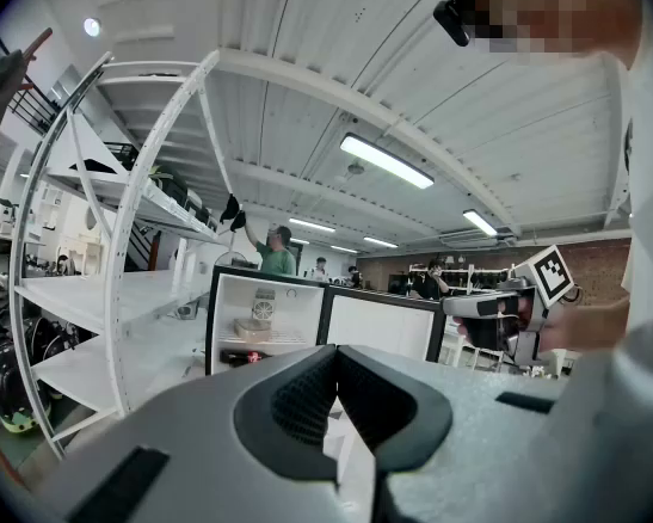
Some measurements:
### Let me check the distance from the point at <179, 332> to the point at <349, 232>. Use feet.
13.7

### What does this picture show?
A wide-angle view from behind a gripper's dark jaws shows a busy workshop with a white shelving unit, a black-framed white cabinet and several people in the background.

### How far off is the point at <236, 128> from whoever took this picture, in feet?
6.2

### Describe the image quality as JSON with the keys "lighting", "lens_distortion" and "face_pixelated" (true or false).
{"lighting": "bright indoor ceiling lights", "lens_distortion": "strong fisheye curving", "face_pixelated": true}

### What distance is there between the point at <407, 135> and the container at <254, 328>, in feet?
6.4

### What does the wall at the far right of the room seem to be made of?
It seems to be made of brick.

### From the camera's point of view, how much farther is the point at <179, 332> than the container at <254, 328>, in feet?
1.7

